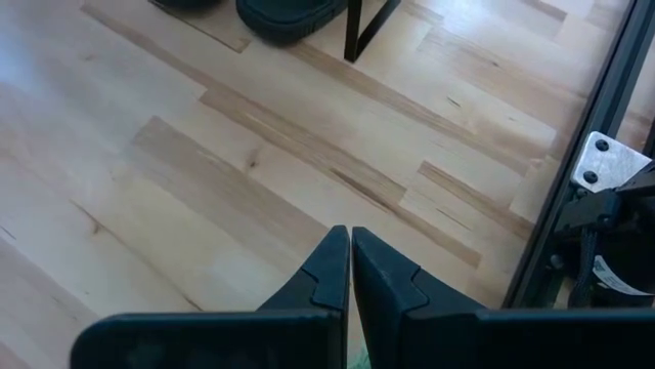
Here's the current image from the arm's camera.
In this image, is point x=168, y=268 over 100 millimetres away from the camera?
yes
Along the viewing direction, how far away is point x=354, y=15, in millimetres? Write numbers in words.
two hundred eighty-four millimetres
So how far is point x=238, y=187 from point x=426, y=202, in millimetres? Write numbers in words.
one hundred forty-three millimetres
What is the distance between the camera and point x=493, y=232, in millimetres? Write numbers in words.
two hundred fifty millimetres
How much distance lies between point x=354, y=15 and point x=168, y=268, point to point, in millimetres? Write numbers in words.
two hundred forty-eight millimetres
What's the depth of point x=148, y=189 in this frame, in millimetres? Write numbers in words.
two hundred fifty-one millimetres
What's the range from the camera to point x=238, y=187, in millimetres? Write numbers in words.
two hundred fifty-four millimetres
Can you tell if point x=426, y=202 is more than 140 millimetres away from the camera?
yes
